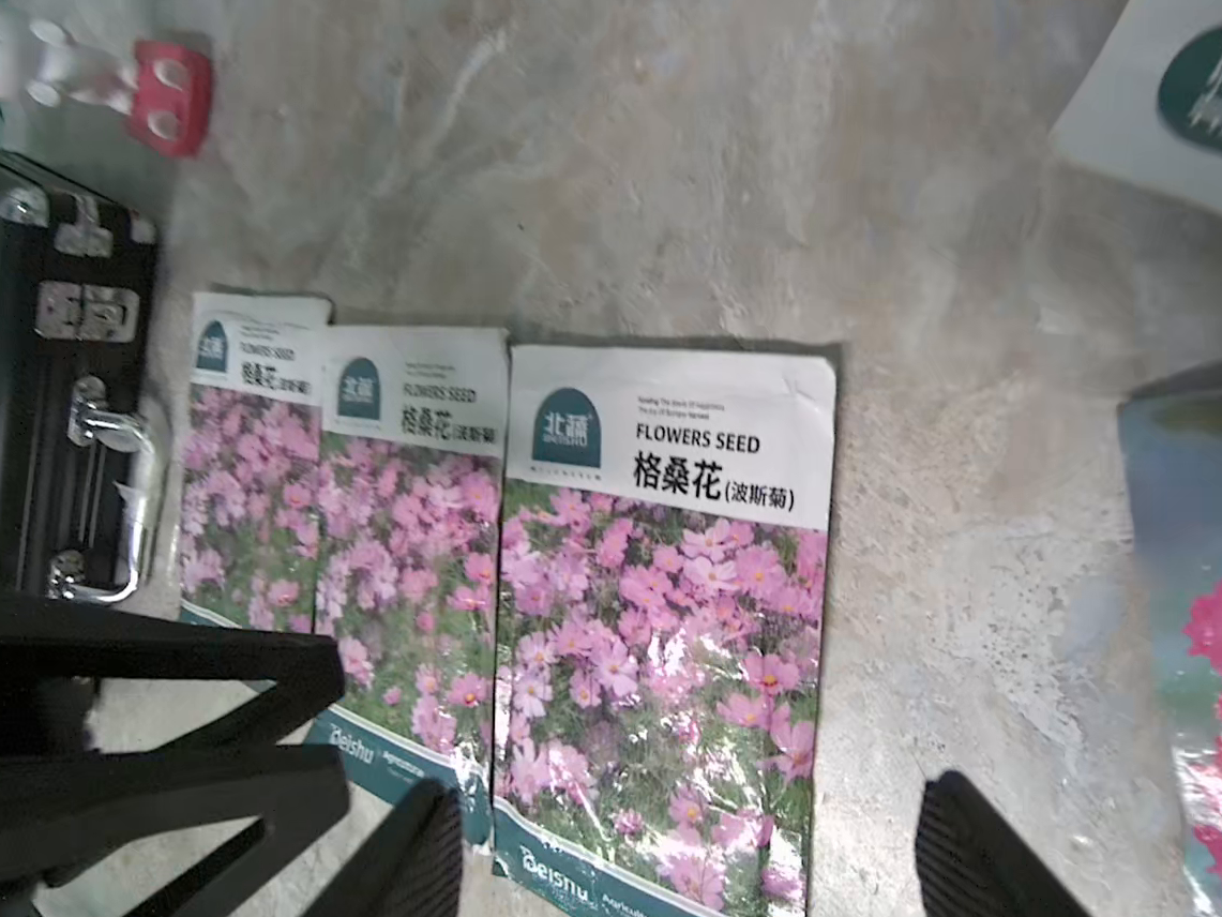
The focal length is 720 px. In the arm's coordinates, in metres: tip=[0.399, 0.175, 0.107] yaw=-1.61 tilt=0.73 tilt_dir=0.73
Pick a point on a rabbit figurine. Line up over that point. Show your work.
Rabbit figurine: at (6, 55)
Where the gripper would land: (887, 637)
Gap right in the picture ≈ -0.385 m
Gap up in the picture ≈ 0.206 m
Picture right, in the arm's axes = (cos(yaw), sin(yaw)) = (cos(-1.61), sin(-1.61)) = (-0.039, -0.999)
Picture up, in the arm's axes = (-sin(yaw), cos(yaw)) = (0.999, -0.039)
Move = gap right * picture right + gap up * picture up = -0.385 * (-0.039, -0.999) + 0.206 * (0.999, -0.039) = (0.221, 0.377) m
Goal = tip + move = (0.399, 0.175) + (0.221, 0.377) = (0.620, 0.552) m
Distance to move = sqrt(0.221^2 + 0.377^2) = 0.437 m
Lined up before the move (within 0.02 m)? 0.437 >= 0.02, so no
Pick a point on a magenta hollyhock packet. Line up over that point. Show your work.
Magenta hollyhock packet: at (670, 452)
Where the gripper would land: (887, 637)
Gap right in the picture ≈ -0.062 m
Gap up in the picture ≈ 0.042 m
Picture right, in the arm's axes = (cos(yaw), sin(yaw)) = (cos(-1.61), sin(-1.61)) = (-0.039, -0.999)
Picture up, in the arm's axes = (-sin(yaw), cos(yaw)) = (0.999, -0.039)
Move = gap right * picture right + gap up * picture up = -0.062 * (-0.039, -0.999) + 0.042 * (0.999, -0.039) = (0.044, 0.060) m
Goal = tip + move = (0.399, 0.175) + (0.044, 0.060) = (0.443, 0.235) m
Distance to move = sqrt(0.044^2 + 0.060^2) = 0.074 m
Lined up before the move (within 0.02 m)? 0.074 >= 0.02, so no
